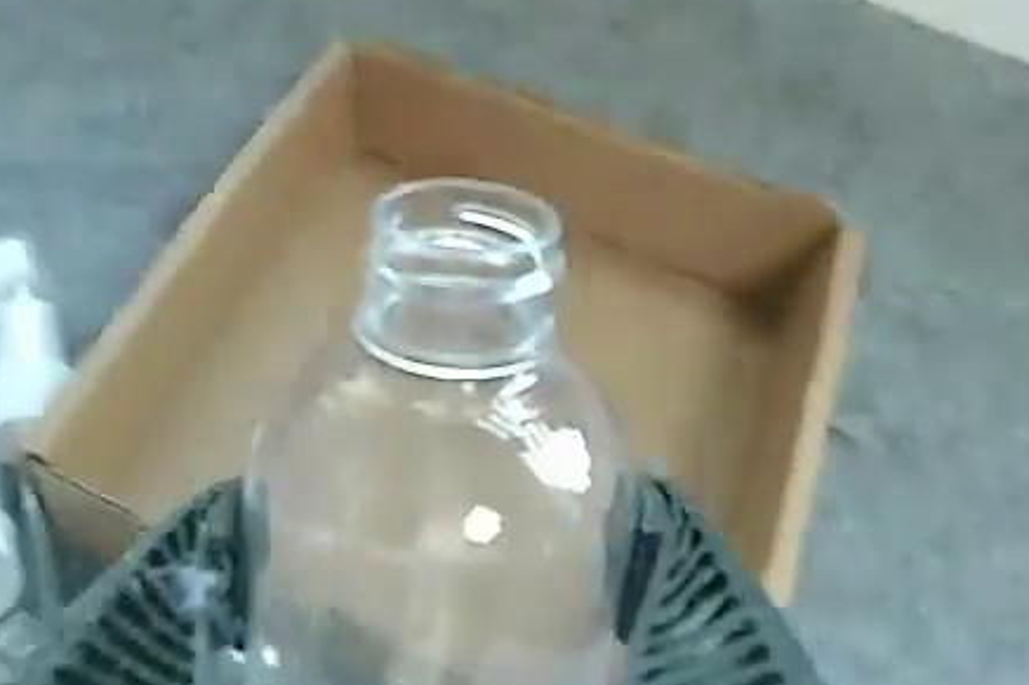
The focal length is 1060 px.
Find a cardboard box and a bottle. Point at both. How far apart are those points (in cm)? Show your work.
Cardboard box: pixel (709, 281), depth ≈ 31.3 cm
Bottle: pixel (436, 464), depth ≈ 10.3 cm
Offset in the image plane ≈ 7.8 cm
Depth offset = 31.3 - 10.3 = 21.0 cm
Straight-line distance = sqrt(offset in the image plane^2 + depth offset^2) = sqrt(7.8^2 + 21.0^2) = 22.4 cm
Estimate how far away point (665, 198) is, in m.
0.298
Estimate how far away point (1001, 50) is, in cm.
41.1
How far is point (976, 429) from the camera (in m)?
0.298
